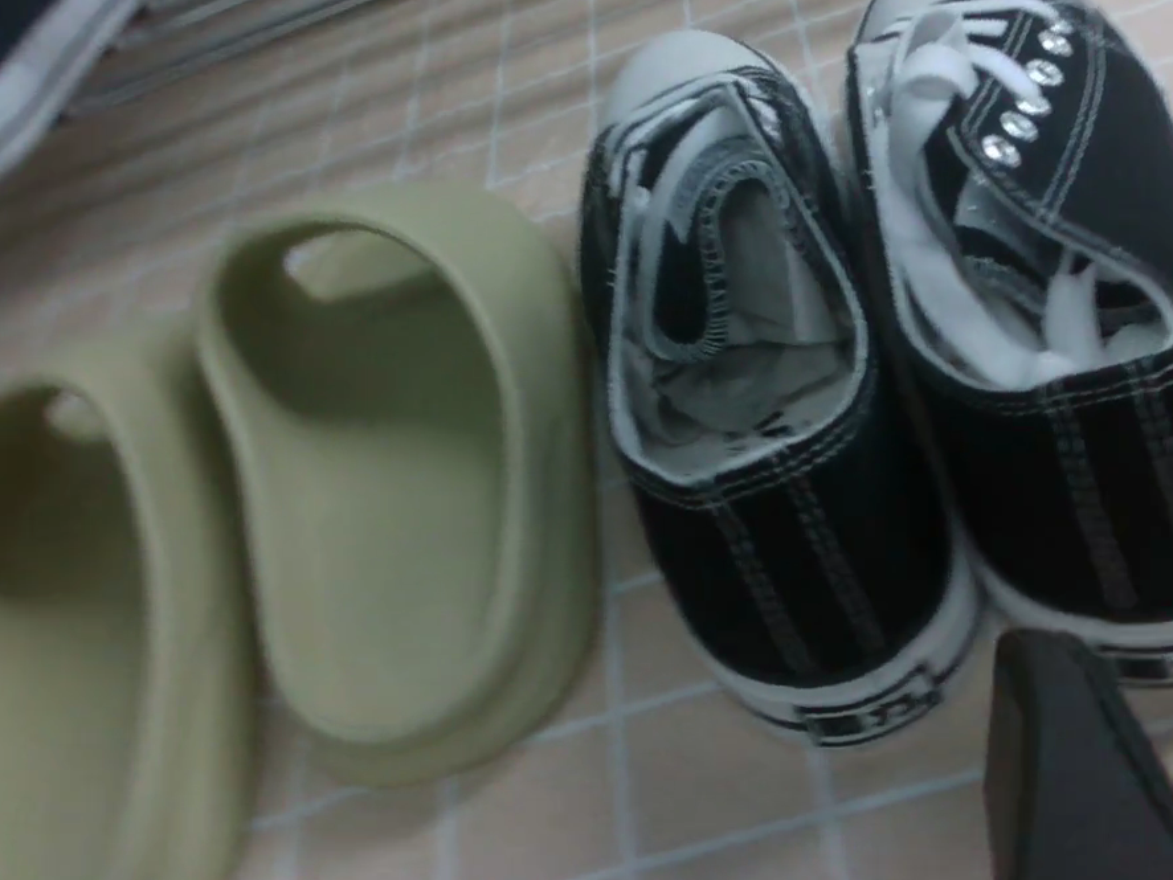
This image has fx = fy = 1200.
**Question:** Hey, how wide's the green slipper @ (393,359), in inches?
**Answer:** roughly 4 in

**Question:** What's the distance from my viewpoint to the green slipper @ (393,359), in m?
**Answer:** roughly 0.41 m

